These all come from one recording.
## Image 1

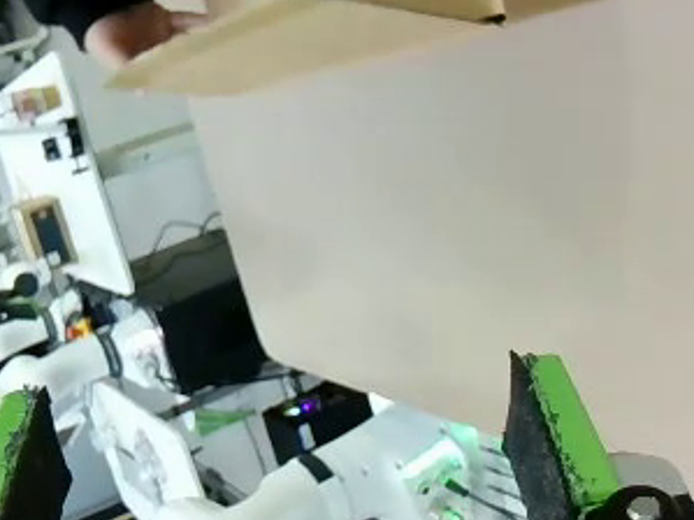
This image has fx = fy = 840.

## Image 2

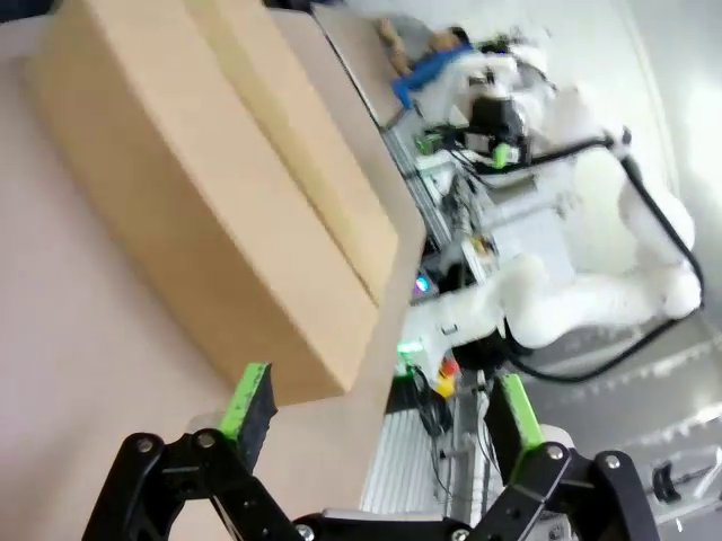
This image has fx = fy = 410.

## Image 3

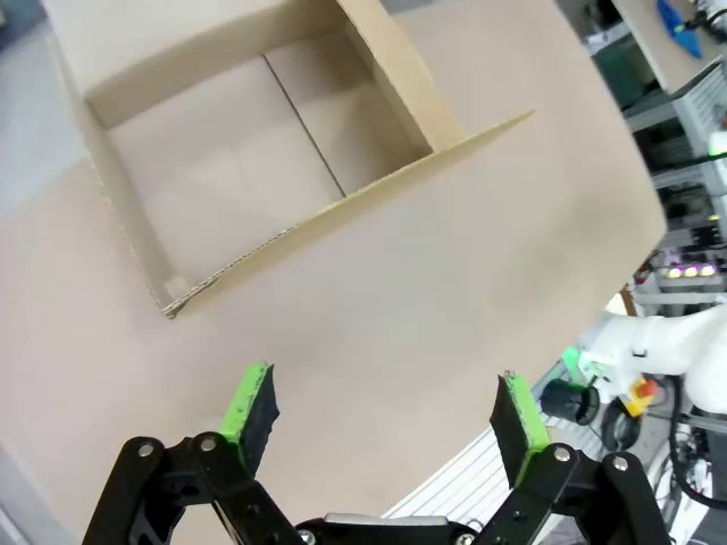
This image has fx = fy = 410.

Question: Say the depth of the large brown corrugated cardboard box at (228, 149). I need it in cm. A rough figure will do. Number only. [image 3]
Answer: 46

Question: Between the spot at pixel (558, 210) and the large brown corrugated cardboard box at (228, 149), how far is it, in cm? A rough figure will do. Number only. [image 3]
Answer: 51

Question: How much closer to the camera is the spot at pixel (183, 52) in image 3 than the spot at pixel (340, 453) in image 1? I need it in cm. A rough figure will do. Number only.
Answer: 67

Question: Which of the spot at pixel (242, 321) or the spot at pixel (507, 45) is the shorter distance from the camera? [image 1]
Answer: spot at pixel (507, 45)

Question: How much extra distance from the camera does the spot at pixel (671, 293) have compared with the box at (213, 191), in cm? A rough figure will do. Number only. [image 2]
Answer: 40

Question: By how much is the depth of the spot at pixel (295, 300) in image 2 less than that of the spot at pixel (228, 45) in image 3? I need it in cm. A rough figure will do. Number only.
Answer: 13

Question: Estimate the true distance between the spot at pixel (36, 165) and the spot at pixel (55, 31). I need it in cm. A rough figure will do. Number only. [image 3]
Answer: 21

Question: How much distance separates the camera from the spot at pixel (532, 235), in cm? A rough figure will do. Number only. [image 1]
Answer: 63

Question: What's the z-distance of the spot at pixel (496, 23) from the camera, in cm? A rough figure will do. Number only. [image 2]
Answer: 270

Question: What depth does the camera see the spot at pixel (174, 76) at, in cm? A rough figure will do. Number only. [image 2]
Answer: 23

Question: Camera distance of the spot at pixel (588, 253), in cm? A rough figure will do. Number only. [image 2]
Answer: 359

